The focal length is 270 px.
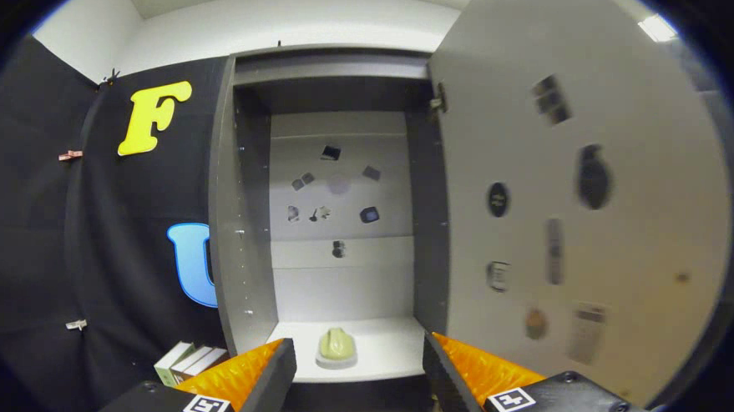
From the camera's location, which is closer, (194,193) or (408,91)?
(408,91)

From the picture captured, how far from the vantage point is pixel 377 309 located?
2.104ft

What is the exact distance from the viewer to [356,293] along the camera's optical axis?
639mm

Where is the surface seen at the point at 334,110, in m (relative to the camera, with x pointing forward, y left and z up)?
(0.659, 0.081, 0.282)

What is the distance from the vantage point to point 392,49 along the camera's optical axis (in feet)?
1.357

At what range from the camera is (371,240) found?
25.81 inches

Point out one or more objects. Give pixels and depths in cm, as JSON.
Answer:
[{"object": "cabinet", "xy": [335, 196], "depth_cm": 66.4}]

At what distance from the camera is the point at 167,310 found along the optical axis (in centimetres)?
58.7

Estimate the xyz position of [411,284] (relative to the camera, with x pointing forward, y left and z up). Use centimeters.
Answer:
(65.5, -11.3, -22.6)

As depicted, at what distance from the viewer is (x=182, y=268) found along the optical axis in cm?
63.2

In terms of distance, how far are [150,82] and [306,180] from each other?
2.657 feet

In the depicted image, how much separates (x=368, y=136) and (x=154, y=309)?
0.844m

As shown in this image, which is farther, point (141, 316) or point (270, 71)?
point (141, 316)

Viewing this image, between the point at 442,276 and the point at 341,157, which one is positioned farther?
the point at 341,157

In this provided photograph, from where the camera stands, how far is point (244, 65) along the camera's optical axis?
0.386 meters

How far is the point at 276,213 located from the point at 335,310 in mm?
314

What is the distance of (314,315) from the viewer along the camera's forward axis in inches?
24.51

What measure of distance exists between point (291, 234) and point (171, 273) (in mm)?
403
